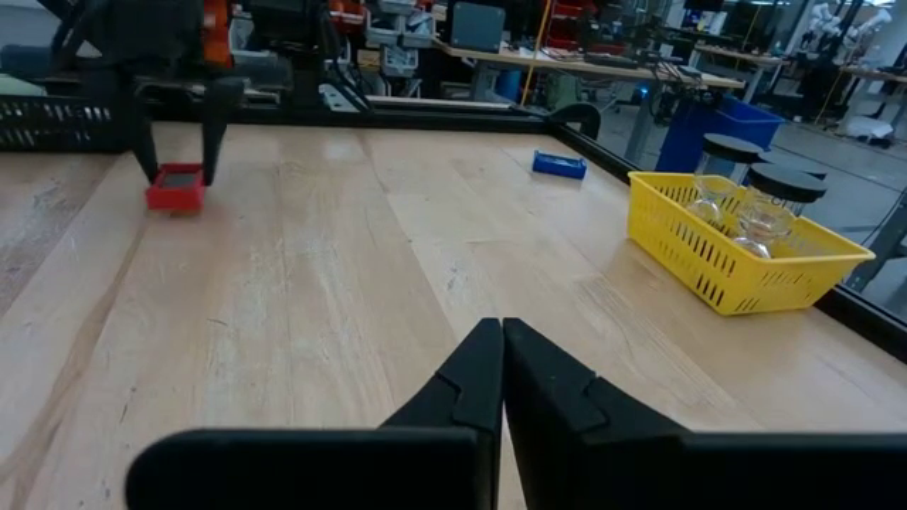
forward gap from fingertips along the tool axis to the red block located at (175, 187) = 25 cm
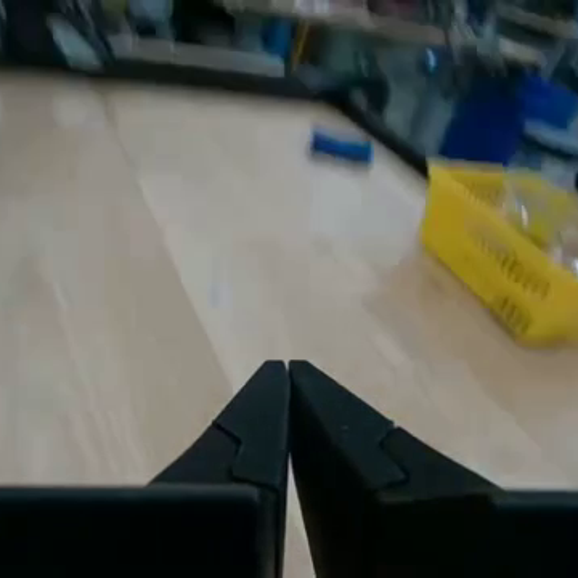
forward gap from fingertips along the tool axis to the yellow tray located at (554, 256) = 21 cm
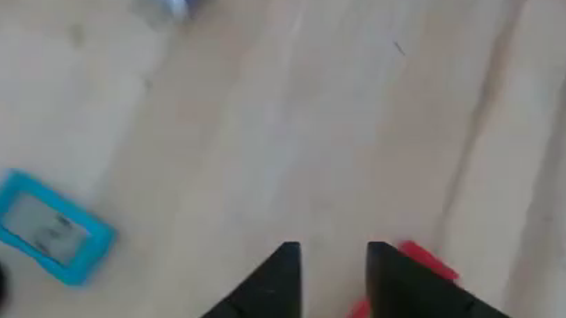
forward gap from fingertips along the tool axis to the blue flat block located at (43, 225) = 11 cm
